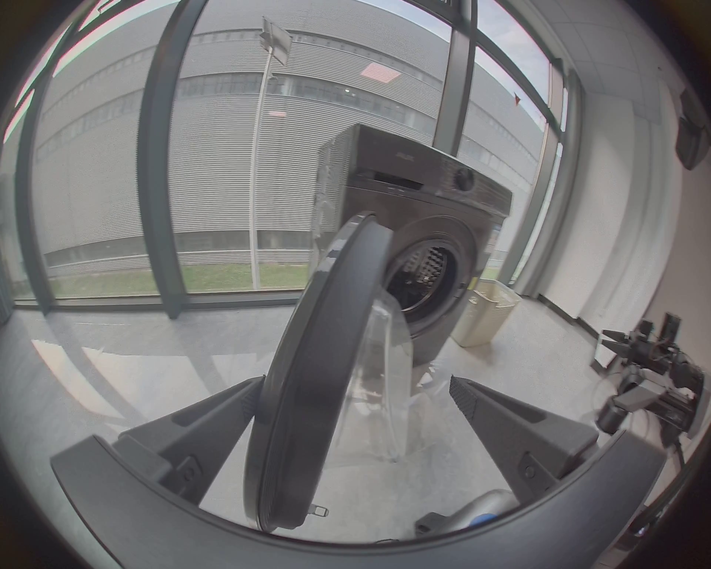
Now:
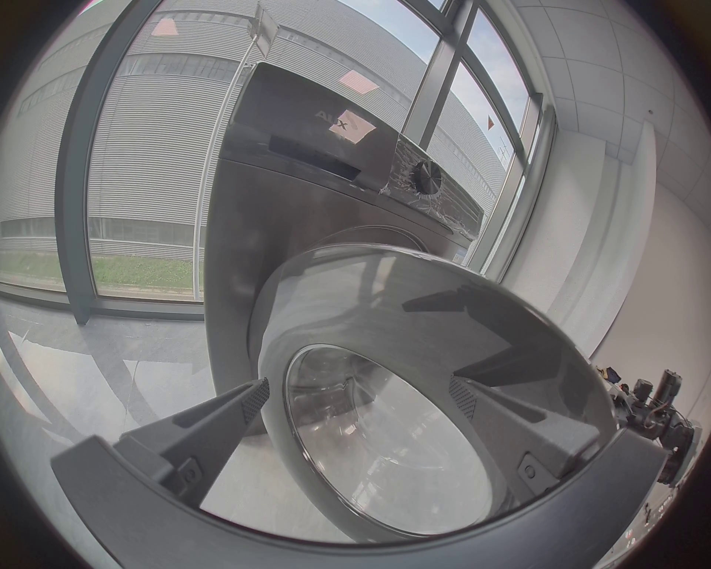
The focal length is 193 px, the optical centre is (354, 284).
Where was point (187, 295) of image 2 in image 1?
[271, 285]
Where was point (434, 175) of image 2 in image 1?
[469, 177]
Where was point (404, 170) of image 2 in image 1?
[449, 178]
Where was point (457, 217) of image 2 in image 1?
[491, 202]
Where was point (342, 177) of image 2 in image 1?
[413, 190]
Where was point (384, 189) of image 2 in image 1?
[437, 192]
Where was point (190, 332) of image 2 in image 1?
[277, 314]
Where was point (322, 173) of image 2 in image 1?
[402, 189]
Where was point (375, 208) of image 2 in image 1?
[433, 205]
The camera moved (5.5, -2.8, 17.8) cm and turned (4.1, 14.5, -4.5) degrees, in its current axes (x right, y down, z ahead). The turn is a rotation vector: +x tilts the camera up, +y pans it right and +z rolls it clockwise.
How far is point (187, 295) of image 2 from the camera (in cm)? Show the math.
Same point in image 1: (271, 285)
Lens distortion: too large to triangulate
Depth ≈ 73.9 cm
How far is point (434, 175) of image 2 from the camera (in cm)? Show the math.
Same point in image 1: (469, 177)
Lens distortion: too large to triangulate
Depth ≈ 28.9 cm
